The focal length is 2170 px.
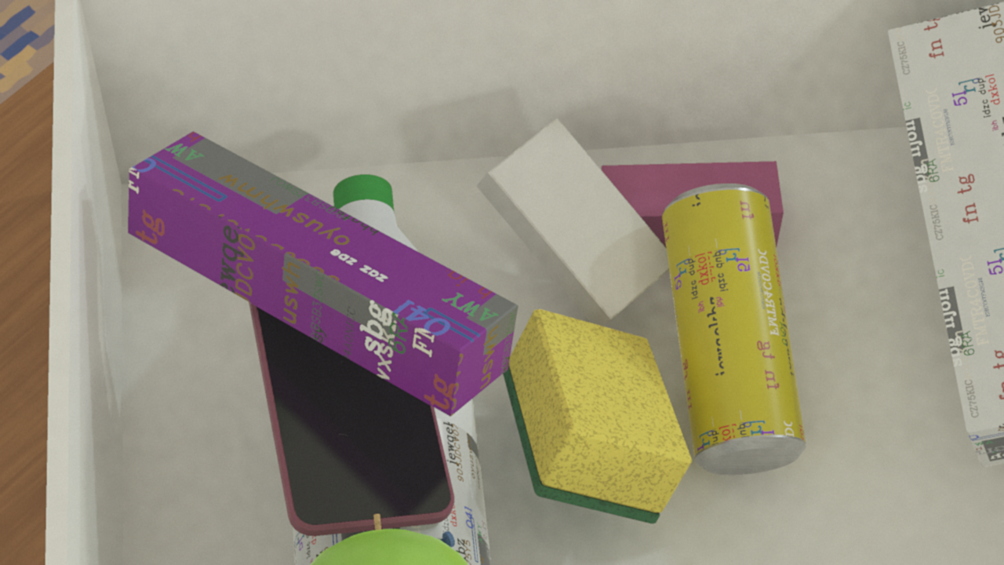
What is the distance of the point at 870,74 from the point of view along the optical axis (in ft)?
3.735

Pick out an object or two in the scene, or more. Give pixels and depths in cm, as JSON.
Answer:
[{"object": "sponge", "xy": [594, 417], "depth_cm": 97.9}, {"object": "can", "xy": [732, 330], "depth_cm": 102.5}]

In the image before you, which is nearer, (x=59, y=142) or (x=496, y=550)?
(x=59, y=142)

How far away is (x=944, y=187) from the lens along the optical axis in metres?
1.022

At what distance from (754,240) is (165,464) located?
0.306m

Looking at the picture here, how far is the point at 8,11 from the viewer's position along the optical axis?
2.308 metres

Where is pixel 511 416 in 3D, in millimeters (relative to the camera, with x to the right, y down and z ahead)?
(5, 66, 1075)

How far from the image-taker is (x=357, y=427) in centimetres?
95.6

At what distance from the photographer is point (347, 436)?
0.952 meters

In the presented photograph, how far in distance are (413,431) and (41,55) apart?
55.90 inches

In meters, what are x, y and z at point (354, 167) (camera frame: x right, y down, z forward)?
(-0.079, -0.061, 1.159)

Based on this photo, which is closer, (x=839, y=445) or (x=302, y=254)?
(x=302, y=254)

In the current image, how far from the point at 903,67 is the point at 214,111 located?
13.64 inches

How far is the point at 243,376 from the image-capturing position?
1086 millimetres

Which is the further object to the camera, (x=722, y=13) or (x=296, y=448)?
(x=722, y=13)

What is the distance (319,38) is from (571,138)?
0.441ft

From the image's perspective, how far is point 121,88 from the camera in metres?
1.086

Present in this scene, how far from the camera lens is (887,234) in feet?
3.737
